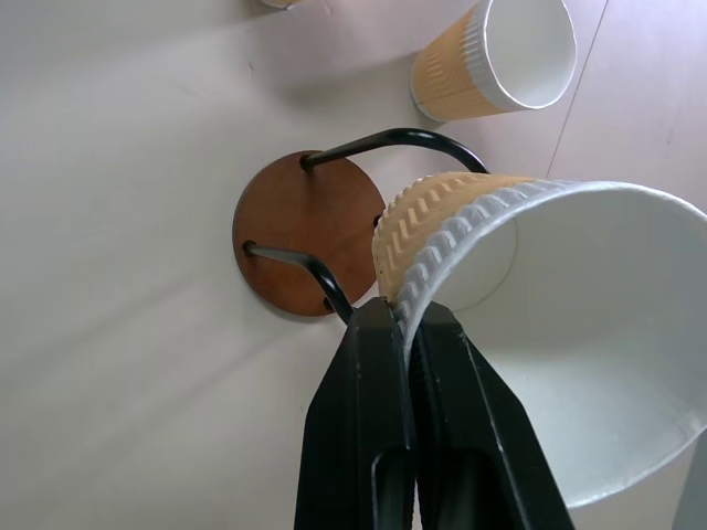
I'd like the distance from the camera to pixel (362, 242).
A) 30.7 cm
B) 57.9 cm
A
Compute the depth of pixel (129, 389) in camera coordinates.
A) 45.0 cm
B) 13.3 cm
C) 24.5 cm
C
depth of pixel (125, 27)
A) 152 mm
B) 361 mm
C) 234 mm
C
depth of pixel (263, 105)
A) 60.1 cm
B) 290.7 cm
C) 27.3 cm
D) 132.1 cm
C
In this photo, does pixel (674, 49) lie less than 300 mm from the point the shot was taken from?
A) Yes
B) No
B
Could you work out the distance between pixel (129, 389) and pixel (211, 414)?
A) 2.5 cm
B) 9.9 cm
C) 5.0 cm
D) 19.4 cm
C
